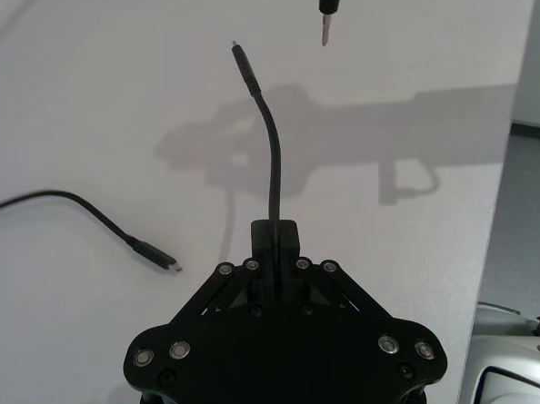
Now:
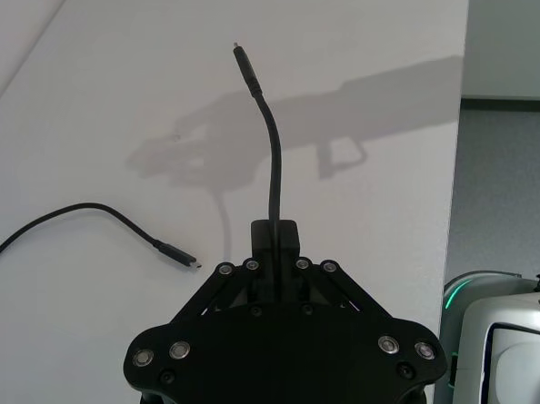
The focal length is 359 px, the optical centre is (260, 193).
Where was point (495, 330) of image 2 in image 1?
[489, 374]
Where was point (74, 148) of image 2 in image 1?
[53, 123]
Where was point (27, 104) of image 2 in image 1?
[10, 65]
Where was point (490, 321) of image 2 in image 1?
[484, 364]
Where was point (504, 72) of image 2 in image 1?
[533, 99]
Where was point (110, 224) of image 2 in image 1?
[78, 220]
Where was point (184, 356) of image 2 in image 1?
on the gripper
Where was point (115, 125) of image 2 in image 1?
[104, 104]
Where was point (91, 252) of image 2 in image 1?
[51, 251]
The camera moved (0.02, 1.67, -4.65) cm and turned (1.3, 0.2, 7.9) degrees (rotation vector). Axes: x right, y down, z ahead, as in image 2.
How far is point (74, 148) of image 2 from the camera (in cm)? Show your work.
Match in image 1: (53, 123)
Lens distortion: small
Corrected for the turn = (53, 123) rotated by (-1.3, -0.2, -7.9) degrees = (45, 160)
Shift in x = 45 − 74 = -29 px
Pixels from centre = 45 − 260 = -215 px
Depth = (focal length × move right − pixels from centre × move ahead) ÷ shift = (359 × 0.02 − (-215) × (-4.65)) ÷ (-29) = (7.18 − 999.75) ÷ (-29) = -992.57 ÷ (-29) = 34.2 cm
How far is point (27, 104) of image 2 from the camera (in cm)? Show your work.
Match in image 1: (10, 65)
Lens distortion: small
Corrected for the turn = (10, 65) rotated by (-1.3, -0.2, -7.9) degrees = (-5, 109)
Shift in x = -5 − 27 = -32 px
Pixels from centre = -5 − 260 = -265 px
Depth = (focal length × move right − pixels from centre × move ahead) ÷ shift = (359 × 0.02 − (-265) × (-4.65)) ÷ (-32) = (7.18 − 1232.25) ÷ (-32) = -1225.07 ÷ (-32) = 38.3 cm
